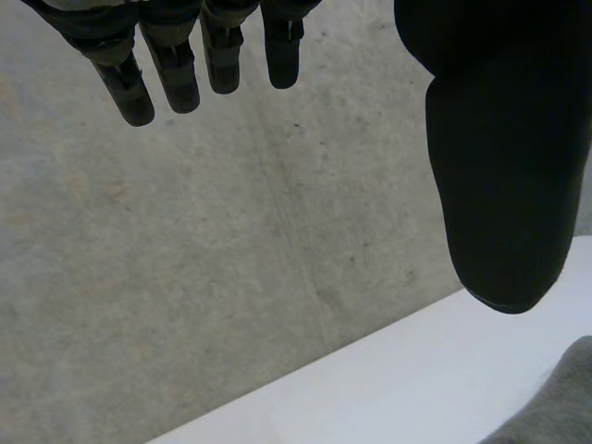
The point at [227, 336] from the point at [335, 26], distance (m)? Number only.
0.606
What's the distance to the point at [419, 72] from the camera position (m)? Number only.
0.739
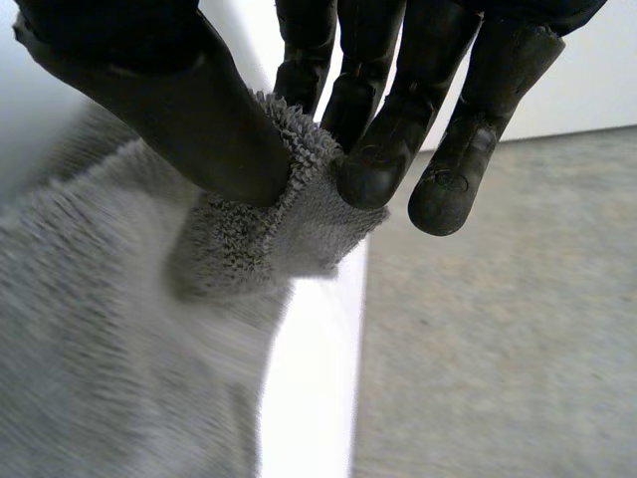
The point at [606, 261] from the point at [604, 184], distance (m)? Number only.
0.148
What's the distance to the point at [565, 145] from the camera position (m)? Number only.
0.710
